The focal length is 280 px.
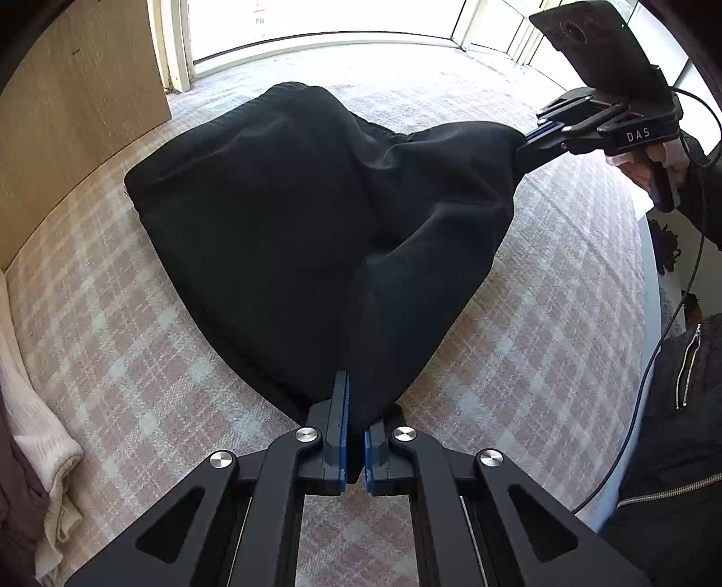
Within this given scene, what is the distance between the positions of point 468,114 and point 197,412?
1.594 feet

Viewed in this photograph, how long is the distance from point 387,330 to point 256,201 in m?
0.107

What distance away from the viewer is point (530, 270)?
8.31 inches

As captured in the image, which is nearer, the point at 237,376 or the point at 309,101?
the point at 237,376

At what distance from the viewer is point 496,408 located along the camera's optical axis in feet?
0.512

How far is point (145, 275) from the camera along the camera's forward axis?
0.147 m

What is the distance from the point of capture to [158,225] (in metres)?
0.140

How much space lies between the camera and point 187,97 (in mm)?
247

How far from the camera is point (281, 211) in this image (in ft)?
0.496

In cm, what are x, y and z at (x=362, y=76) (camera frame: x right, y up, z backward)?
(0.7, 36.1, -33.2)

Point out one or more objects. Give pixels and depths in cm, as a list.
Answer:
- black garment [293, 217]: 15.2 cm
- pink plaid cover [542, 339]: 18.3 cm

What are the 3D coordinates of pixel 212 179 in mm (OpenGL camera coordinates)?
(-93, 80, -148)

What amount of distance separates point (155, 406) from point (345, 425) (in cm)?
11.9

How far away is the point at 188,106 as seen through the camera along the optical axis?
23.8cm

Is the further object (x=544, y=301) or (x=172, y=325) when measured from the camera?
(x=544, y=301)

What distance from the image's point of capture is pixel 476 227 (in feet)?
0.453

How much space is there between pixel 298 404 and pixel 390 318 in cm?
5.9
